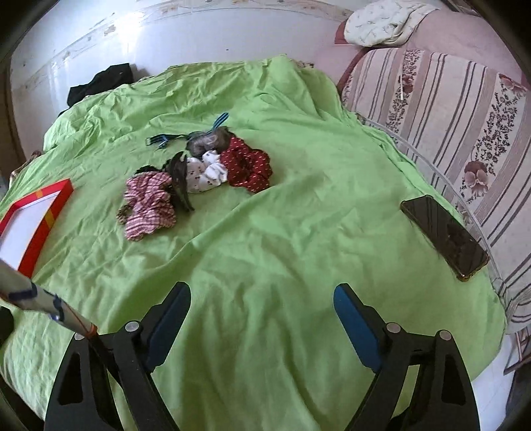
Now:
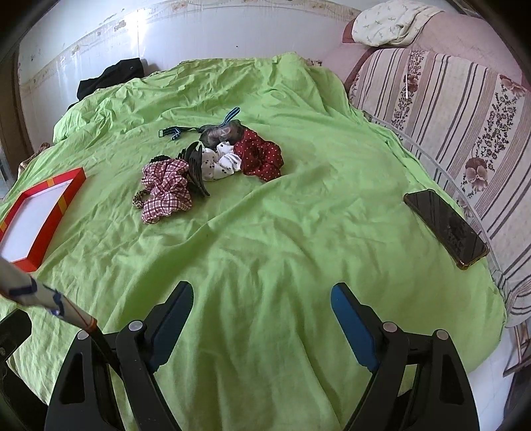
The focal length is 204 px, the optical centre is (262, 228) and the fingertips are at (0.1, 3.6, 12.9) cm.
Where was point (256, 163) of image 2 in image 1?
[243, 173]
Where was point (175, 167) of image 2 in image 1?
[157, 180]
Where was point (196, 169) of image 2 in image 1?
[181, 181]
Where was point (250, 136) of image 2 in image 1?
[236, 144]
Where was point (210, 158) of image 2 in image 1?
[196, 168]
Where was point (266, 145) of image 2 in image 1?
[253, 154]
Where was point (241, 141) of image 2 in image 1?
[227, 150]
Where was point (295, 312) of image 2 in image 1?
[283, 340]
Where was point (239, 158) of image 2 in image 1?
[225, 169]
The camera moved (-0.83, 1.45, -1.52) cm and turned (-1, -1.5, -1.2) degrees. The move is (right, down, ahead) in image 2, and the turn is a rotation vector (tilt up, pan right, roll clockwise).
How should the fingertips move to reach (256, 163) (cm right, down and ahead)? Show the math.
Match in image 1: (243, 173)
Lens distortion: small
Without the rotation = (243, 173) rotated by (1, 1.5, 1.2) degrees = (249, 169)
Shift in x = 249 − 256 = -7 px, too small to triangulate
Depth by eye ≈ 27.3 cm
Right of the camera ≈ -0.8 cm
Down from the camera ≈ -9.1 cm
From the fingertips = (right, down, depth) − fingertips = (-0.8, -9.1, 27.3) − (0.1, 3.6, 12.9) = (-0.9, -12.7, 14.4) cm
Between the fingers? no
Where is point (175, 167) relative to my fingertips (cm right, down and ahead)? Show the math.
Match in image 1: (157, 180)
Lens distortion: too large to triangulate
Depth by eye ≈ 23.5 cm
Right of the camera ≈ -11.1 cm
Down from the camera ≈ -7.8 cm
From the fingertips = (right, down, depth) − fingertips = (-11.1, -7.8, 23.5) − (0.1, 3.6, 12.9) = (-11.2, -11.4, 10.6) cm
Between the fingers? no
